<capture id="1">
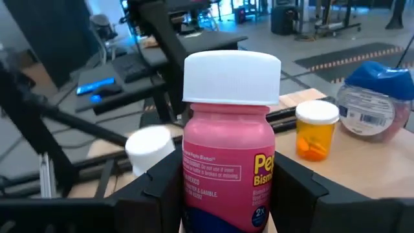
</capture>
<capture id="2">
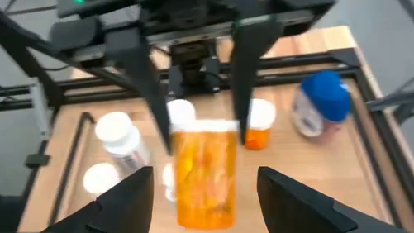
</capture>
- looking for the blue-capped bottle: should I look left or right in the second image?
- Right.
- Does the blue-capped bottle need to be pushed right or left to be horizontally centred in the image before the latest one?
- Left.
